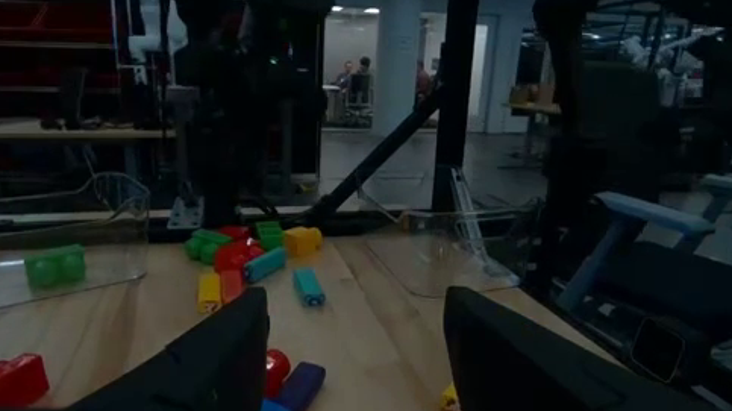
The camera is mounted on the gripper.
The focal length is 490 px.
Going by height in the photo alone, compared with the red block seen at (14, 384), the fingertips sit higher.
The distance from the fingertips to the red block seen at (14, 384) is 0.36 meters.
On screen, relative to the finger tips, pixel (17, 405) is lower.
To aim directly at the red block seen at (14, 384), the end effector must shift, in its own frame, down.
